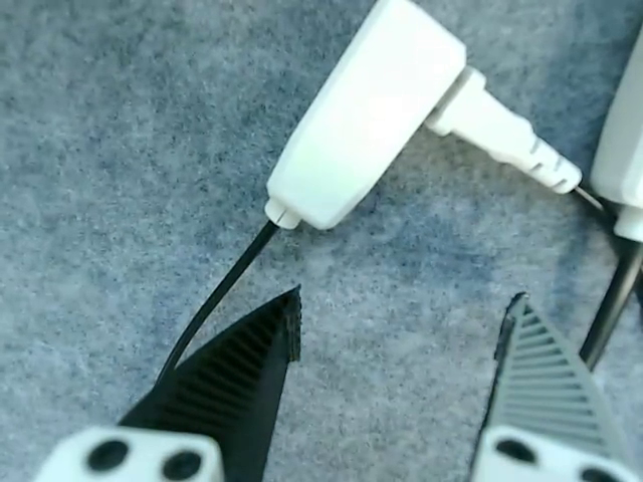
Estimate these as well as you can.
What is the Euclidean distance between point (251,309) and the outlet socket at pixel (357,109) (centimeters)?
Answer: 7.9
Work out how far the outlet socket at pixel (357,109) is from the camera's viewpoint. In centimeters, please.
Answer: 9.5
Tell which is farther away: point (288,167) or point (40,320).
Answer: point (40,320)
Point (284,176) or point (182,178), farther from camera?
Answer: point (182,178)
